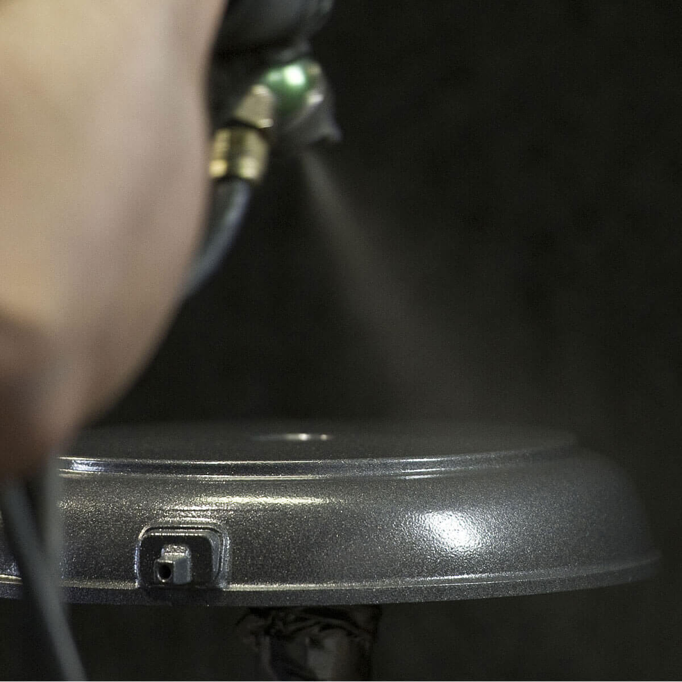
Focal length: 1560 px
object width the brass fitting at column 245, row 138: 2.2 centimetres.
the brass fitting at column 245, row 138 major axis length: 4.2 centimetres.
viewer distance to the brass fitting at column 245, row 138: 65.8 centimetres.
